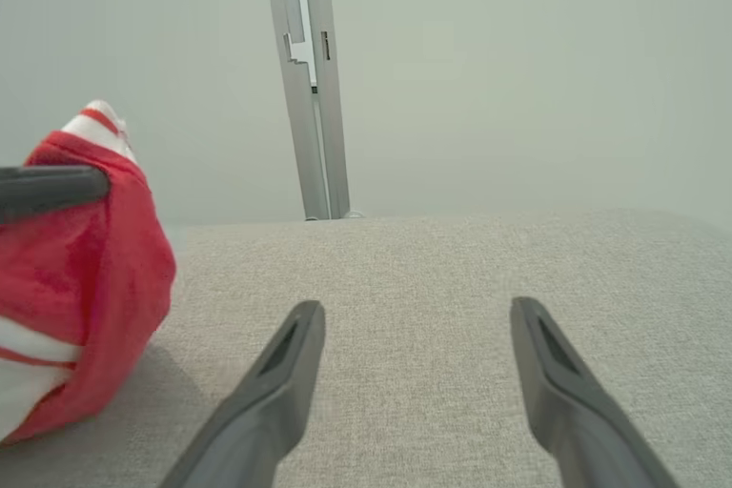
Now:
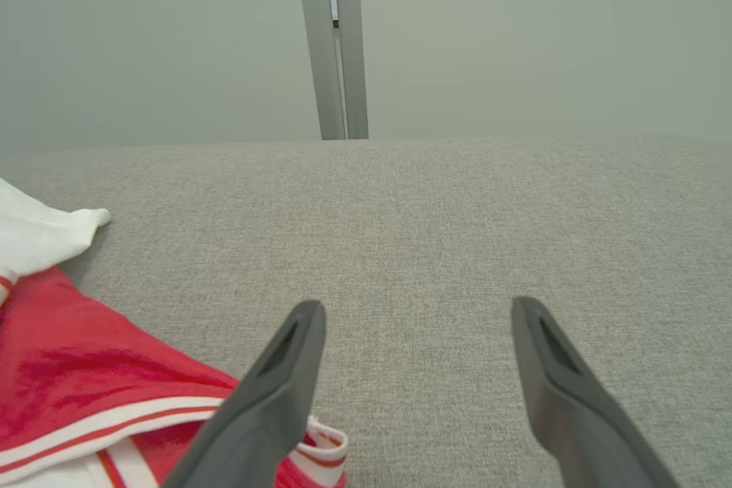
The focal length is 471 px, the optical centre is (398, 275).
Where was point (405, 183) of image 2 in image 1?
[383, 274]
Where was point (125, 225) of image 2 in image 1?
hidden
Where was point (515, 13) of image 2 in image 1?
[484, 97]
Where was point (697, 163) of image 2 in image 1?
[659, 242]
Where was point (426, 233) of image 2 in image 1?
[403, 328]
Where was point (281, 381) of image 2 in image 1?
on the gripper
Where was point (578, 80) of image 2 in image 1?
[546, 154]
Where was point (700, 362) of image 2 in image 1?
[666, 457]
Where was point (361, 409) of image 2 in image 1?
out of view
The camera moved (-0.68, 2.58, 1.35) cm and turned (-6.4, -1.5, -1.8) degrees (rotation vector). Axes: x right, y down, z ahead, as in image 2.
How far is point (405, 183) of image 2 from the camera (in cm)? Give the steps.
Match in image 1: (383, 274)
Lens distortion: small
Without the rotation = (383, 274) rotated by (6.4, 1.5, 1.8) degrees = (396, 221)
Disparity in y = 221 - 183 = 38 px
Pixels from centre = 221 - 275 = -54 px
Depth = (focal length * move down - pixels from centre * move ahead) / disparity = (471 * 2.58 - (-54) * 1.35) / 38 = (1215.18 - (-72.9)) / 38 = 1288.08 / 38 = 33.9 cm
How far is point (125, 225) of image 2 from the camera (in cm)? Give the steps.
Match in image 1: hidden, so can't triangulate
Depth by eye ~ 29.8 cm
